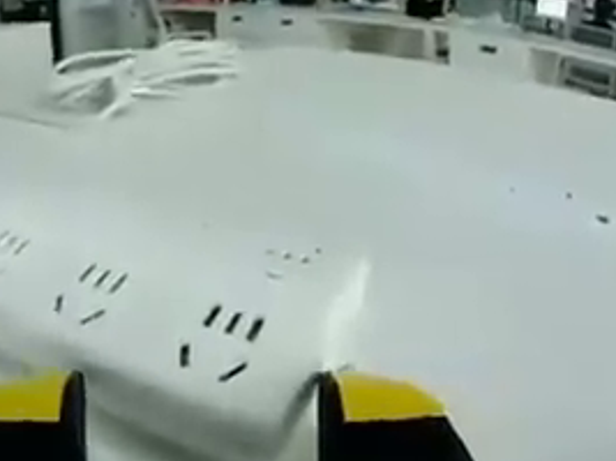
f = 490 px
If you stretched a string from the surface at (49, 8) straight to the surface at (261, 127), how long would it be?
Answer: 450.1 centimeters
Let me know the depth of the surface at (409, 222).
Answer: 26.4 centimeters
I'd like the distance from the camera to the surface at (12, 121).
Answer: 39.9 centimeters
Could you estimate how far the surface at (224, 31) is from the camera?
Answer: 288.3 centimeters
